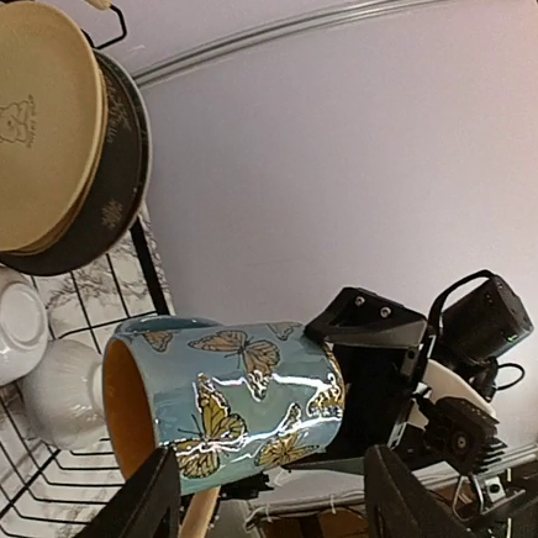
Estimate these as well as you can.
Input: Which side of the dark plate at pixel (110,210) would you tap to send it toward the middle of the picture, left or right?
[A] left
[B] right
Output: A
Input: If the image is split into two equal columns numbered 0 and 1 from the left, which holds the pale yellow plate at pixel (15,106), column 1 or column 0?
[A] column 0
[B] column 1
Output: A
